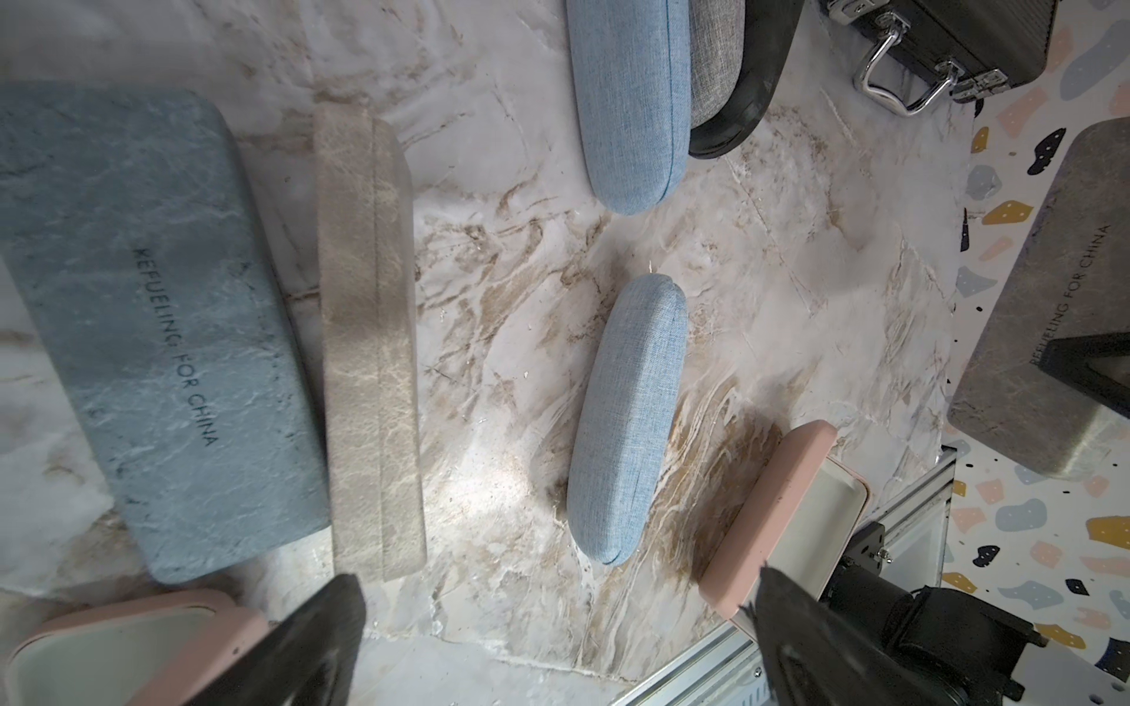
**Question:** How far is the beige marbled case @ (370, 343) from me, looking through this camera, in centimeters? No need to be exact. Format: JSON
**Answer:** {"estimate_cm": 14}

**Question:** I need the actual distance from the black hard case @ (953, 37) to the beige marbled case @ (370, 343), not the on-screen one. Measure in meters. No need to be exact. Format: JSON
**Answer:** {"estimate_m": 0.49}

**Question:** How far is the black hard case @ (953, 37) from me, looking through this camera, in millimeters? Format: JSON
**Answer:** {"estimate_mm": 319}

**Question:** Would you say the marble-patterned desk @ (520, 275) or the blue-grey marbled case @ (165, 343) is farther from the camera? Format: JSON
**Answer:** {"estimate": "marble-patterned desk"}

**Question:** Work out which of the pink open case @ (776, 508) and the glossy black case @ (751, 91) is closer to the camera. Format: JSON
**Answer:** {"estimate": "glossy black case"}

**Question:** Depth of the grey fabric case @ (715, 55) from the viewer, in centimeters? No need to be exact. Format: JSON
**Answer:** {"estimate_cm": 19}

